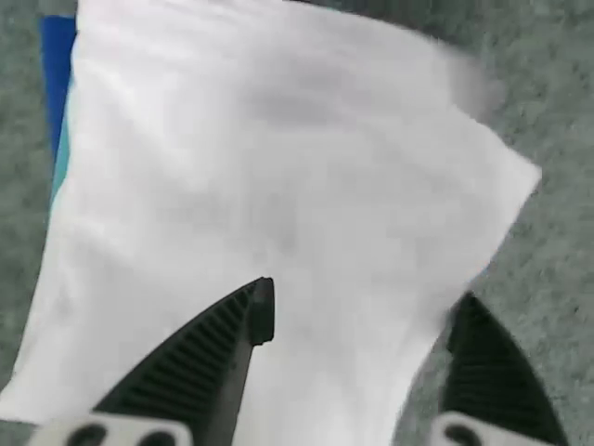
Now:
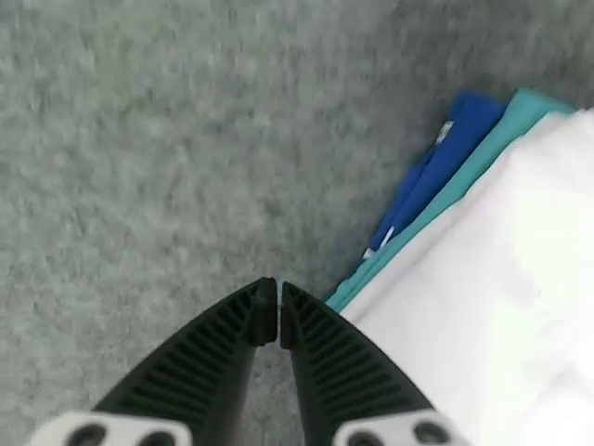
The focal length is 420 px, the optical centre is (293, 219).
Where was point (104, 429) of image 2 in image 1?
on the gripper
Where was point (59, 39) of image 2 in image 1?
out of view
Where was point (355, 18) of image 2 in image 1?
out of view
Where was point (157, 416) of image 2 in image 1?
on the gripper
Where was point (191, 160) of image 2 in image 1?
out of view
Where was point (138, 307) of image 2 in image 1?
out of view
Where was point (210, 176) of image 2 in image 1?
out of view
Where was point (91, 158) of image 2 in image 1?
out of view
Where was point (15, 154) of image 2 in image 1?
out of view
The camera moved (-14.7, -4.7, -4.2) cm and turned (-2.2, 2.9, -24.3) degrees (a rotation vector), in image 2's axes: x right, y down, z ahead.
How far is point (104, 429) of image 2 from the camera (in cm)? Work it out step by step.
In image 1: it moves with the camera, so can't triangulate
Depth ≈ 7.2 cm
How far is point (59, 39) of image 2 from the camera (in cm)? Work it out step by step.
In image 1: out of view, so can't triangulate
Depth ≈ 20.3 cm
